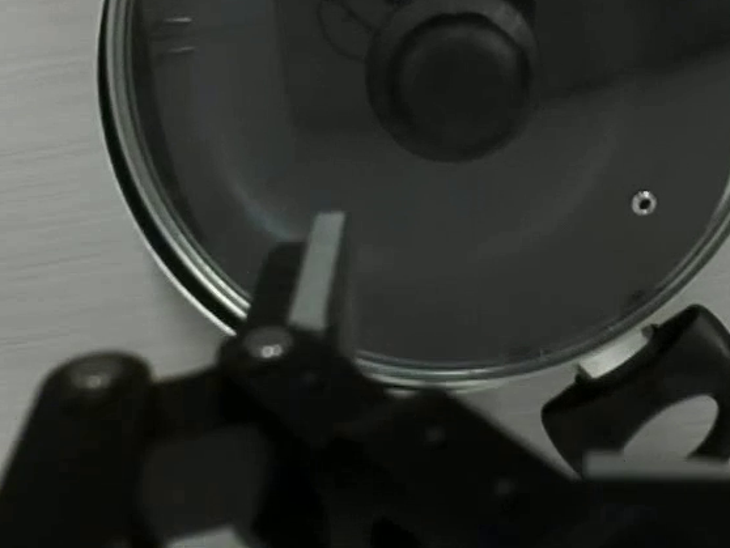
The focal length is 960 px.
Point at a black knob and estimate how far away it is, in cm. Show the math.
Position in the image: (450, 60)
Edges: (366, 64), (533, 82)
Span in the image = sqrt((533 - 366)**2 + (82 - 64)**2) = 168 px
Physical span ~ 5.4 cm
Depth = focal length * physical span / span in the image = 960 * 5.4 / 168 = 30.9 cm
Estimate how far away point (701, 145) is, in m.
0.36
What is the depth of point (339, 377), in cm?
11.0
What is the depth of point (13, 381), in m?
0.44
